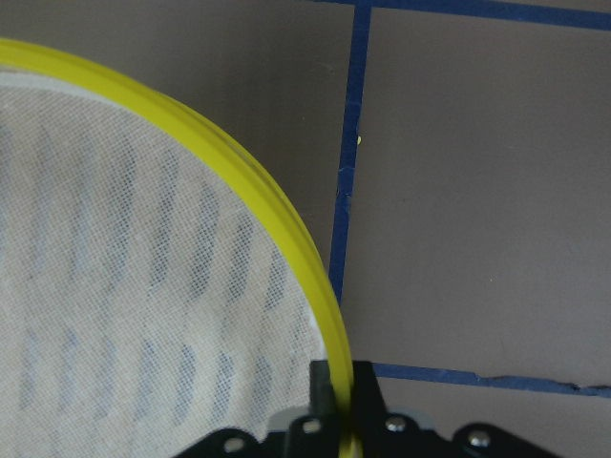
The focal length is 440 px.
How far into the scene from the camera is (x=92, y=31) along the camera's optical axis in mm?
270

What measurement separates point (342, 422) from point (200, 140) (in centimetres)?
9.7

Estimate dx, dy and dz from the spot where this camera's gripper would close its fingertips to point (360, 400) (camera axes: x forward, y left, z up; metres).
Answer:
(-0.029, -0.004, 0.007)

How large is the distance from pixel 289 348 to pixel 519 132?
0.204 metres

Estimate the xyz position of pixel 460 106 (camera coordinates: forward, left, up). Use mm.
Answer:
(273, -94, 75)

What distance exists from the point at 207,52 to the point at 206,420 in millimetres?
208

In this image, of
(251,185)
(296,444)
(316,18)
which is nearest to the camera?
(296,444)

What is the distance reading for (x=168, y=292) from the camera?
16.6 cm

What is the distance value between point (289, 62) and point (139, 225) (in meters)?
0.157

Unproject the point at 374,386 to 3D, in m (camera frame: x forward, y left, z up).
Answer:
(0.138, -0.021, -0.049)

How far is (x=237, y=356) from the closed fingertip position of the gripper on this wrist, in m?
0.041

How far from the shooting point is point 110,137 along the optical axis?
0.152 m

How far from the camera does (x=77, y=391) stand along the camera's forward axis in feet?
0.566

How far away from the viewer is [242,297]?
16.7 cm

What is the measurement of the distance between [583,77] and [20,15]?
1.132ft

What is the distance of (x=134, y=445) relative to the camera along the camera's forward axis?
17.6 cm

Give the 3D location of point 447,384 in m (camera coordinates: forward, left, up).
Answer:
(0.306, -0.096, -0.107)

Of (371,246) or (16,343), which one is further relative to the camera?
(371,246)

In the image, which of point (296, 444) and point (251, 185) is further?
point (251, 185)

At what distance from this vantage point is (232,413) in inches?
6.84

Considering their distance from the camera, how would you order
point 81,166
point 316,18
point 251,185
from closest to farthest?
point 251,185 → point 81,166 → point 316,18

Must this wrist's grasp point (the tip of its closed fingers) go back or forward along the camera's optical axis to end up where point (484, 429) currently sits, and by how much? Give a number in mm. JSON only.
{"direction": "back", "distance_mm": 53}

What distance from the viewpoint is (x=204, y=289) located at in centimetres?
16.7

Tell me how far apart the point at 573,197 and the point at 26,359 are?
30.6 centimetres

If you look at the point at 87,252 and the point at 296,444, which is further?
the point at 87,252

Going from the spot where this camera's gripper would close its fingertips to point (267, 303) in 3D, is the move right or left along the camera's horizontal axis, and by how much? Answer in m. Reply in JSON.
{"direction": "left", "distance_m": 0.027}

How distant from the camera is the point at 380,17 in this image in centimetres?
26.5
